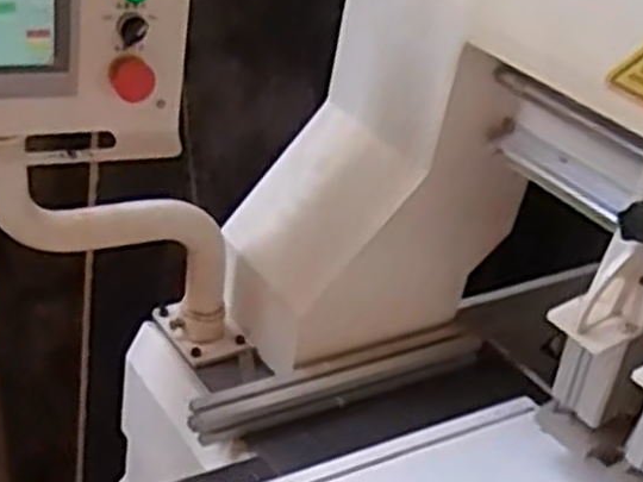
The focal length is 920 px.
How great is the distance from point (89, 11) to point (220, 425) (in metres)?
0.471

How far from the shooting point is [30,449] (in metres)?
1.699

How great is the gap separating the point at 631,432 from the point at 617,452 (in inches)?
1.83

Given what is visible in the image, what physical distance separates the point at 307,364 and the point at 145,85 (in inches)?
15.61

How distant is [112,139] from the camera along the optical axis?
3.091 ft

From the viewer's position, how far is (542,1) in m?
0.934

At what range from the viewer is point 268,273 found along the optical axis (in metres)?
1.152

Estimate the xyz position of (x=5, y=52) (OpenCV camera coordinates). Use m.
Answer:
(-0.294, -0.175, 0.850)

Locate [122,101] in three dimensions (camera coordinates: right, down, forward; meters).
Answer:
(-0.199, -0.137, 0.919)

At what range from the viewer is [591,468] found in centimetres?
101.6

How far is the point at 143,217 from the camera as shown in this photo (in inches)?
43.06

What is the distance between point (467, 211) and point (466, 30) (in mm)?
239

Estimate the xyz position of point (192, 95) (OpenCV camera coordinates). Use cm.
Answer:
(-22.7, -24.8, 162.3)

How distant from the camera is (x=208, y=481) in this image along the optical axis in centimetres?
97.8

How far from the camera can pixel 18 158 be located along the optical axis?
95.1 cm

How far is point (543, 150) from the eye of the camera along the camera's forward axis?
1.053m

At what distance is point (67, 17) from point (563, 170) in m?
0.536
